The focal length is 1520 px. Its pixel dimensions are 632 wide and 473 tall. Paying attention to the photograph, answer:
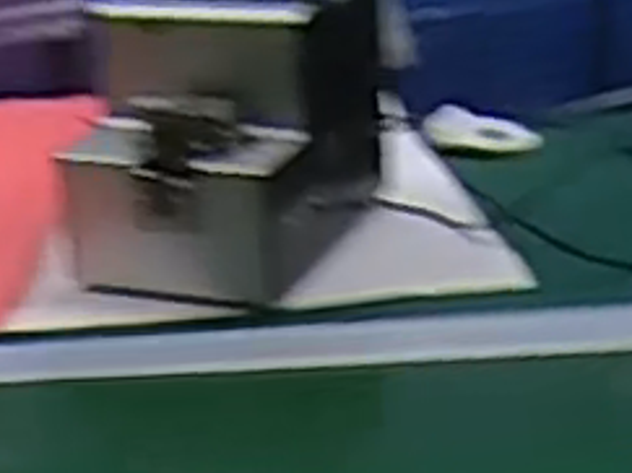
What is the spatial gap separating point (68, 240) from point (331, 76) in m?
0.170

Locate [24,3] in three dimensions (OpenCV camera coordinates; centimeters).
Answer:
(-22.0, -17.6, 114.5)

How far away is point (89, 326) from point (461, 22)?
48.9 cm

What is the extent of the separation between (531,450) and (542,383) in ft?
0.176

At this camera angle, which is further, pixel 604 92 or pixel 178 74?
pixel 604 92

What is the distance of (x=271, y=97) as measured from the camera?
0.825 meters

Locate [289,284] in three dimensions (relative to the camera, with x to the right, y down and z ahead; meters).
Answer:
(-0.014, 0.026, 0.812)

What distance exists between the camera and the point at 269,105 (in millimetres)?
827

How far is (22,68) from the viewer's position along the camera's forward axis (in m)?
1.158

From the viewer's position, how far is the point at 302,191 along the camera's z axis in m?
0.818

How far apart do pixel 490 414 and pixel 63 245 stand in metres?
0.471

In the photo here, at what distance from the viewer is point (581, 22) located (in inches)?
48.10

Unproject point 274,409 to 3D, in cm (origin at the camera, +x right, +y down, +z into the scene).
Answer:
(-3.3, 13.9, 121.5)

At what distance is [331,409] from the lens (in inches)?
47.94

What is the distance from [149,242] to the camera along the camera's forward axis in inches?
32.27

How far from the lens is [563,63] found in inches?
48.57

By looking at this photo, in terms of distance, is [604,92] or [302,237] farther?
[604,92]

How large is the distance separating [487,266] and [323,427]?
0.413m

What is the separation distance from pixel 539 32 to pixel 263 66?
1.489 feet

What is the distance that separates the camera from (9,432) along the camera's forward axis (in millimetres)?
1185
